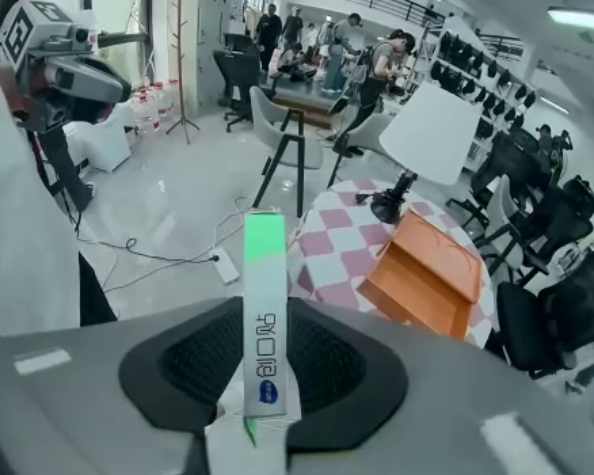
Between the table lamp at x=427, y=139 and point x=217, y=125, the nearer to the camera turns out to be the table lamp at x=427, y=139.
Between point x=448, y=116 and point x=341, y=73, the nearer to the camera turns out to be point x=448, y=116.
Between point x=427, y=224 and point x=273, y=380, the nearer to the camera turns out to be point x=273, y=380.
